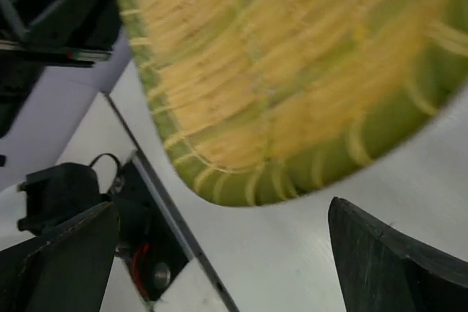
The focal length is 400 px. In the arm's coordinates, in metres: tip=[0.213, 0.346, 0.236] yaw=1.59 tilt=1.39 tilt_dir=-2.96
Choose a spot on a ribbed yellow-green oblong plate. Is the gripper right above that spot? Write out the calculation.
Ribbed yellow-green oblong plate: pixel (298, 42)
Where the gripper would land: (223, 211)
Offset right in the image ≈ 0.048 m
Offset up in the image ≈ 0.043 m
Image right, in the arm's axes = (cos(yaw), sin(yaw)) = (cos(1.59), sin(1.59)) = (-0.019, 1.000)
Image up, in the arm's axes = (-sin(yaw), cos(yaw)) = (-1.000, -0.019)
Move = offset right × image right + offset up × image up = 0.048 × (-0.019, 1.000) + 0.043 × (-1.000, -0.019) = (-0.044, 0.047) m
Goal = tip + move = (0.213, 0.346) + (-0.044, 0.047) = (0.169, 0.393) m
Distance to move = √((-0.044)² + 0.047²) = 0.064 m
Lined up (within 0.02 m)? 0.064 ≥ 0.02, so no
